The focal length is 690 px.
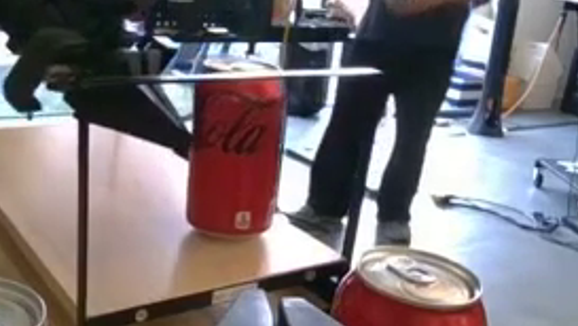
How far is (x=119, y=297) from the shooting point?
0.401m

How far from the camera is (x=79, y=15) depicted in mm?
464

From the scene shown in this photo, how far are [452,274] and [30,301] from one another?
6.72 inches

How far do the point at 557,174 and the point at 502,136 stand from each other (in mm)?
906

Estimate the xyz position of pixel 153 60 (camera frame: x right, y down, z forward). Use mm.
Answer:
(-98, -73, 493)

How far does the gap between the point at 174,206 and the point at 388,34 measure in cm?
197.6

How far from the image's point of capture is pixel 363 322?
0.282 metres

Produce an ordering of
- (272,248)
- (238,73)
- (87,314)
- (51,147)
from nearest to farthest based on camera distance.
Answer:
(87,314) → (238,73) → (272,248) → (51,147)

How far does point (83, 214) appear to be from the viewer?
0.354m

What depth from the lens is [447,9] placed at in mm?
2349

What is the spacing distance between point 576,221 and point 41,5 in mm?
3268

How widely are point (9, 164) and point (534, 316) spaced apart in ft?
7.142

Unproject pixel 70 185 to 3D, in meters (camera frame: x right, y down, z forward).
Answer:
(-0.187, 0.019, 0.574)

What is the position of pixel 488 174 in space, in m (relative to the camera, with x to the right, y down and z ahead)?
(1.096, 0.072, 3.958)

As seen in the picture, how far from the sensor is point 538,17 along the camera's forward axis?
5.086m

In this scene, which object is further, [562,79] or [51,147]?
[562,79]

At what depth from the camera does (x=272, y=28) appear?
2689 mm

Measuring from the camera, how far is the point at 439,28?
238.4 cm

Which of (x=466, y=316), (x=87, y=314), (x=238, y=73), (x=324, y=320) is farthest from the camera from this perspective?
(x=238, y=73)

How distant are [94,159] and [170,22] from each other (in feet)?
6.045

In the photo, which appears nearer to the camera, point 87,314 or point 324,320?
point 324,320

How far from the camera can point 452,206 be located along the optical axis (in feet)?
11.202

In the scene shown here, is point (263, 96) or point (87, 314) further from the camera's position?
point (263, 96)
